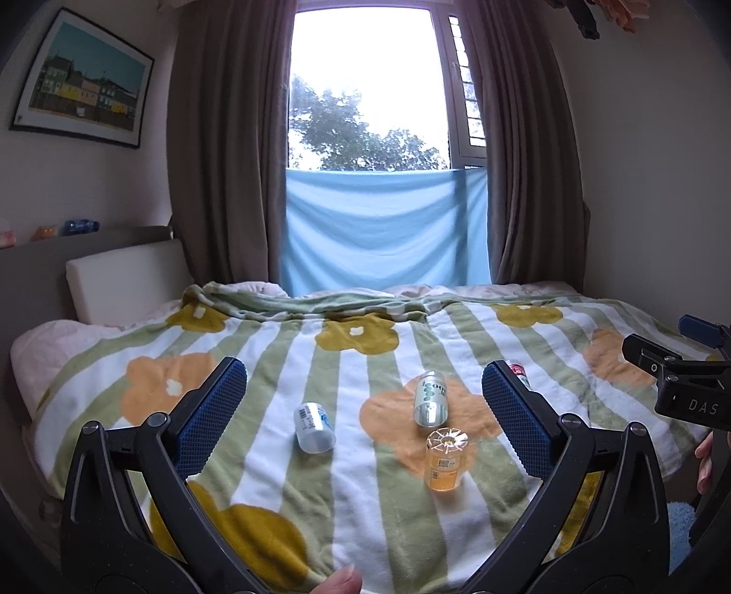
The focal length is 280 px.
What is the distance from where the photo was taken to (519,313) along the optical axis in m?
0.806

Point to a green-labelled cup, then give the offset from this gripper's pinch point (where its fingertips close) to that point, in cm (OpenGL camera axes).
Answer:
[430, 400], offset (11.2, -17.2, -31.4)

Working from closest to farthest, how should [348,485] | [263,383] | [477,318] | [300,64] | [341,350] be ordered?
1. [348,485]
2. [263,383]
3. [341,350]
4. [477,318]
5. [300,64]

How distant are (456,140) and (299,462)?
149.9 centimetres

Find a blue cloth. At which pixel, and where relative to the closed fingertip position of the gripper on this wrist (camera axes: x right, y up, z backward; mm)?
(384,228), offset (97, 288, -1239)

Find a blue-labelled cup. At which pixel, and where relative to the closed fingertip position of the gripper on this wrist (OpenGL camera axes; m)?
[313,427], offset (-0.079, -0.194, -0.259)

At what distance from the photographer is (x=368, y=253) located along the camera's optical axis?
1388mm

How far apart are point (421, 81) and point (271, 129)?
2.769 ft

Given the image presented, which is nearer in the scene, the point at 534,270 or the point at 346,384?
the point at 346,384

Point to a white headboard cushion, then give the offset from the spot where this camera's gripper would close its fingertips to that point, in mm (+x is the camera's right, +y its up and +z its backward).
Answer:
(124,278), offset (-850, 39, -594)

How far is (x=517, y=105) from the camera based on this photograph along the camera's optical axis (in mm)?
1028

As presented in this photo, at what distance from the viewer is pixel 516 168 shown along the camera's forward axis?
1.108 m

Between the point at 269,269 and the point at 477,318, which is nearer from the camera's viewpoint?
the point at 477,318

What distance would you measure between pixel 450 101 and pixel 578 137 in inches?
28.84

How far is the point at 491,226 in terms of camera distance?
4.139 feet

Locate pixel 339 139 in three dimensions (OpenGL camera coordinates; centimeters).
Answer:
(-13.0, 71.5, -130.2)

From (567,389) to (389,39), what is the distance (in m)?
1.767

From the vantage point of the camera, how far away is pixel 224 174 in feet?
3.557

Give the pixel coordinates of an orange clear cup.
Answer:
[446,464]

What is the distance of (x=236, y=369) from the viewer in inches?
3.90

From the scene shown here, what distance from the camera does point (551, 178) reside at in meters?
1.142

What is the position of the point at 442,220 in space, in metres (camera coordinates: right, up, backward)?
(0.395, 0.305, -1.371)
